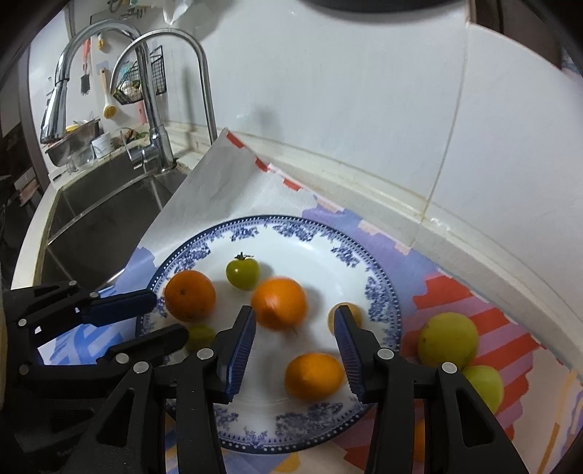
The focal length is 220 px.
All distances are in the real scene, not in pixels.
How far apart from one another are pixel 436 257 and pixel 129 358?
259 mm

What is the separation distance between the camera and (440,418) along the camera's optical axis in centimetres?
4.5

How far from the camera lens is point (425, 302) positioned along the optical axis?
7.12 inches

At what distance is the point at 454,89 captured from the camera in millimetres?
109

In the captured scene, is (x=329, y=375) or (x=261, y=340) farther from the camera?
(x=261, y=340)

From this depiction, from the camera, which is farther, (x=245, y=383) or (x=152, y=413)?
(x=245, y=383)

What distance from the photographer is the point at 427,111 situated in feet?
0.460

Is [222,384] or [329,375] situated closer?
[222,384]

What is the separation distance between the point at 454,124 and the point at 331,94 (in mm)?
130

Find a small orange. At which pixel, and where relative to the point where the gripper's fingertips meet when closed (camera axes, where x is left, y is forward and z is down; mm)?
(314, 376), offset (-10, -12, 38)

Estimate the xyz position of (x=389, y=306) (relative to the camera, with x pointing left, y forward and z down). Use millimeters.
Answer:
(-77, 167, 45)

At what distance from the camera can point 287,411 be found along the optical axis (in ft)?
0.387

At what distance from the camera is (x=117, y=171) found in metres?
0.480

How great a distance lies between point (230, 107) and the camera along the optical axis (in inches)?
12.29

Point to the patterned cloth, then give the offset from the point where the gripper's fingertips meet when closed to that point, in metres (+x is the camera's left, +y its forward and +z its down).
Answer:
(430, 277), offset (-0.133, 0.064, -0.010)

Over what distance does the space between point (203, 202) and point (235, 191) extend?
0.042 m

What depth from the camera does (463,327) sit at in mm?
115

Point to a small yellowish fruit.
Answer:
(355, 314)

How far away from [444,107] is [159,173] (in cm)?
51.8

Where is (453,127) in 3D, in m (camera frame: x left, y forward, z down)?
(-0.133, 0.132, -0.103)
